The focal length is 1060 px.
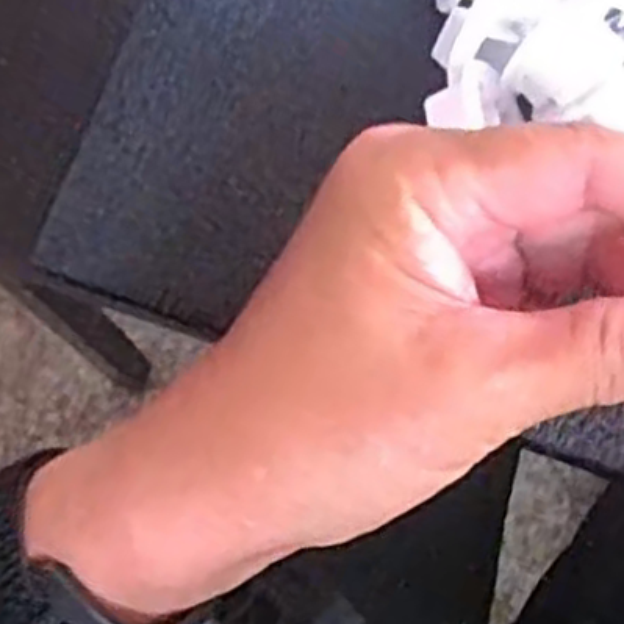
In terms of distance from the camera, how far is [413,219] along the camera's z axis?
202mm

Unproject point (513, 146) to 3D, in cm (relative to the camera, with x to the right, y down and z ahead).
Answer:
(3.8, -3.1, 20.0)

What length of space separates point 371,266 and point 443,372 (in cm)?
2.4

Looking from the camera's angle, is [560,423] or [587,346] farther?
[560,423]

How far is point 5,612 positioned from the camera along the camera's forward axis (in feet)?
0.705

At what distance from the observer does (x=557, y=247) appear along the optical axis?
0.744 ft

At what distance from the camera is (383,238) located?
0.203 meters

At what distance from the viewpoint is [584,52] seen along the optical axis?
262 millimetres

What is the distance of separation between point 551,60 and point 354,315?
100 millimetres

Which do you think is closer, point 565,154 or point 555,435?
point 565,154

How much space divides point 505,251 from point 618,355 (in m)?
0.037

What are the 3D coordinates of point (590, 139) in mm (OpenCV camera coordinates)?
(52, -32, 196)

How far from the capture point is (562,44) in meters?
0.262

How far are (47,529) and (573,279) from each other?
12.4 cm

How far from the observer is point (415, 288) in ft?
0.666

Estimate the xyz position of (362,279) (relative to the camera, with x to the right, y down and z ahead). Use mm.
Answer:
(10, -6, 204)

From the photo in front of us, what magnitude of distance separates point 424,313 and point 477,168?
29 mm

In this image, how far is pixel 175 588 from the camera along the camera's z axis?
21.8 cm

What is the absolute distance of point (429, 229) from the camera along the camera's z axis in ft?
0.667
